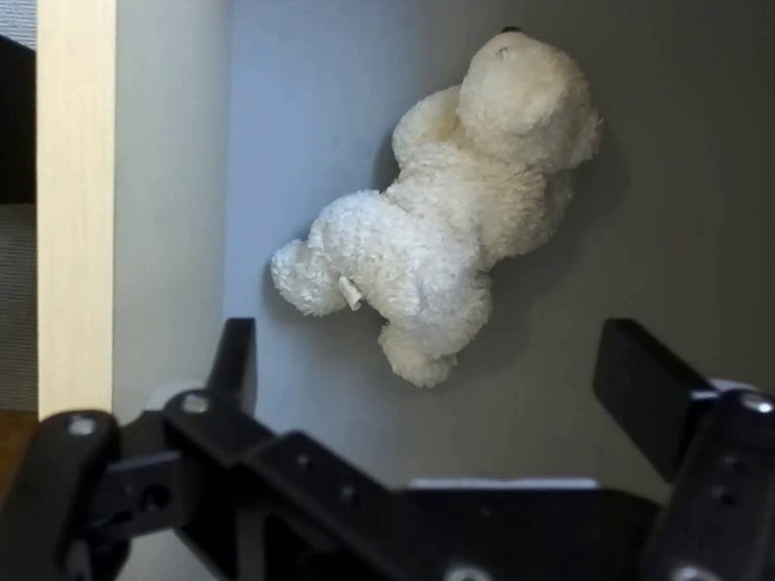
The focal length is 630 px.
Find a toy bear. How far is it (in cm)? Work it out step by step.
Position in the image: (436, 220)
Endpoints: (369, 304), (557, 49)
Apparent size = √((557 - 369)² + (304 - 49)²) = 317 px
Real size ≈ 14.9 cm
Distance from the camera = focal length · real size / apparent size = 630 · 14.9 / 317 = 29.6 cm
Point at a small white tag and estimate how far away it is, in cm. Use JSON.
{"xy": [350, 293], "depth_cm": 33.8}
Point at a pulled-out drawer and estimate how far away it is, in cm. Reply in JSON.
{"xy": [76, 176], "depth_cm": 21.1}
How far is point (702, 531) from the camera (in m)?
0.076
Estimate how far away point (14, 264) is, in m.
1.003
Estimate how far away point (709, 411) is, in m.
0.117
